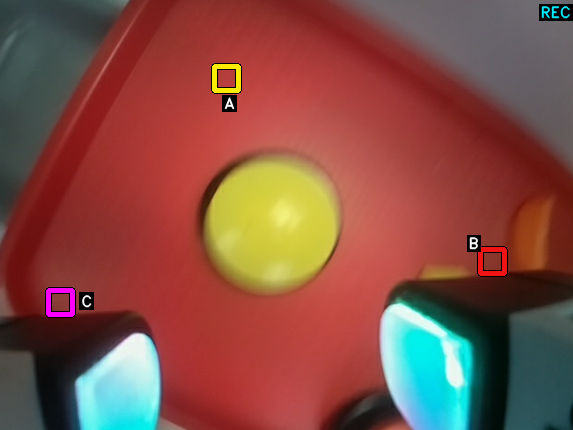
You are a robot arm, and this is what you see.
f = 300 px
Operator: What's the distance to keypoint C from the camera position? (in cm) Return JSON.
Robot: {"answer_cm": 18.3}
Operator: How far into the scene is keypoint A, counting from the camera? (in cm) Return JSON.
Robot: {"answer_cm": 19.6}
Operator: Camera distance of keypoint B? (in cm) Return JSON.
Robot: {"answer_cm": 22.5}
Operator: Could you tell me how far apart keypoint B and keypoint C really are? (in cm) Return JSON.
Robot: {"answer_cm": 30.7}
